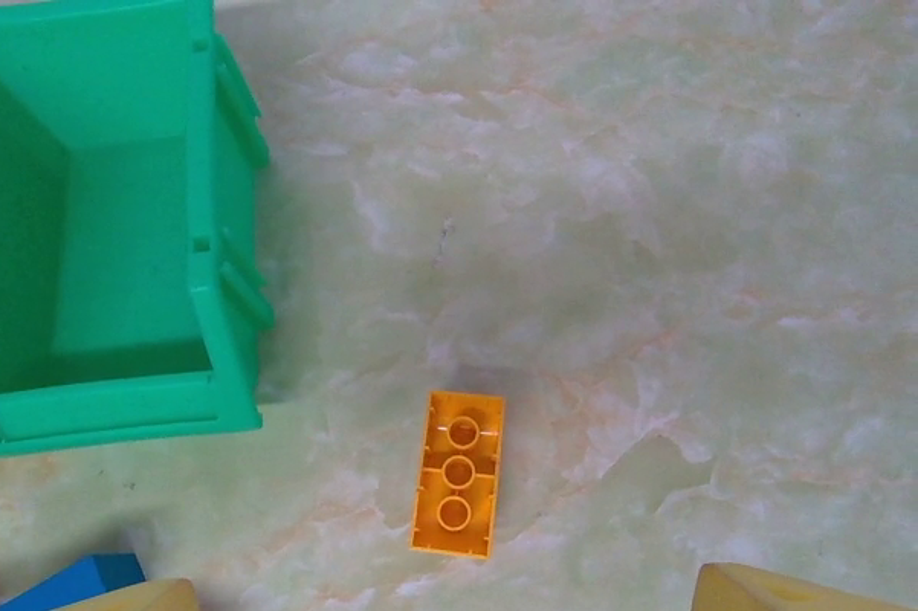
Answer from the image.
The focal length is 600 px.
To decrease the gap between the blue brick located at x=98, y=573 and the orange-yellow lego located at x=454, y=512 by moving only the blue brick located at x=98, y=573, do I sweep it right or left in the image?
right
If a robot sorting these two by position mixed up its rule and ordered them right-to-left instead of left-to-right, which comes first, the orange-yellow lego located at x=454, y=512 or the blue brick located at x=98, y=573?
the orange-yellow lego
